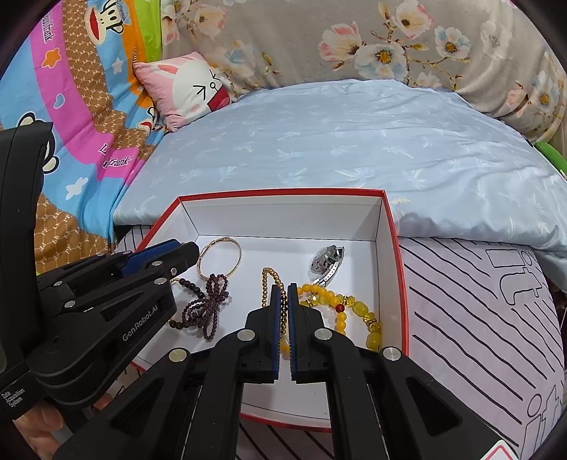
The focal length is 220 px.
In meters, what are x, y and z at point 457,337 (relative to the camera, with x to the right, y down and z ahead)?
(0.148, 0.085, 0.129)

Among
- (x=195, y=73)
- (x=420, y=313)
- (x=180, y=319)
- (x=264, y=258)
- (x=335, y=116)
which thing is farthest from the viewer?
(x=195, y=73)

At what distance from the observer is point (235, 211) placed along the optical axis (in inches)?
9.34

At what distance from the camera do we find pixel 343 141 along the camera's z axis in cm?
33.9

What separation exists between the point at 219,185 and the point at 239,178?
0.031 m

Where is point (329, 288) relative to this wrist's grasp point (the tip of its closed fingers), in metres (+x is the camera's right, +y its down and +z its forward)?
(0.040, 0.010, 0.065)

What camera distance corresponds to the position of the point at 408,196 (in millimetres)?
210

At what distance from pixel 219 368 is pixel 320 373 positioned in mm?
34

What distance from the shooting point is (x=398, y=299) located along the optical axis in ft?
0.388

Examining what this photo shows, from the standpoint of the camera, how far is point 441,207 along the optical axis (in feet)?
0.648

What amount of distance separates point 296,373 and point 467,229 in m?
0.236

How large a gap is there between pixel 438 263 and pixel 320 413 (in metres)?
0.179

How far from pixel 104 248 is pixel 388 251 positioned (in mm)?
438

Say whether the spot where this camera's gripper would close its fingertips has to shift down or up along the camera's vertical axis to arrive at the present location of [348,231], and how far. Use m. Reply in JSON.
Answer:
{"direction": "up", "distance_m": 0.043}

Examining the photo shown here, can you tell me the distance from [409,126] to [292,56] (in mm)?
630

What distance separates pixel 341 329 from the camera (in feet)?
0.499

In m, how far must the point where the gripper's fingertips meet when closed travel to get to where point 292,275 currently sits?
0.085

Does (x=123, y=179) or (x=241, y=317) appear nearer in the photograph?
(x=241, y=317)

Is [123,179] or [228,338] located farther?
[123,179]

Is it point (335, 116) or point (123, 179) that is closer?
point (123, 179)

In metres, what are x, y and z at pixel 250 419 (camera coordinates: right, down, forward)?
(-0.016, 0.088, 0.079)

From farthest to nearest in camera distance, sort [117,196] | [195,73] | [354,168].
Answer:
[195,73]
[117,196]
[354,168]

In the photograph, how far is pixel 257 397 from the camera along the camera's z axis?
0.136 metres

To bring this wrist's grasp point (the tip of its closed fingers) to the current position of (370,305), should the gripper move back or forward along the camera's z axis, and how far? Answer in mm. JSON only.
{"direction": "forward", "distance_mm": 46}

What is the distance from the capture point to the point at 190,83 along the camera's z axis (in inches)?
24.42

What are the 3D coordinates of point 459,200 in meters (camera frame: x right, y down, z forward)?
(0.211, -0.046, 0.201)

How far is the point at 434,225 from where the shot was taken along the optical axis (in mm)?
191
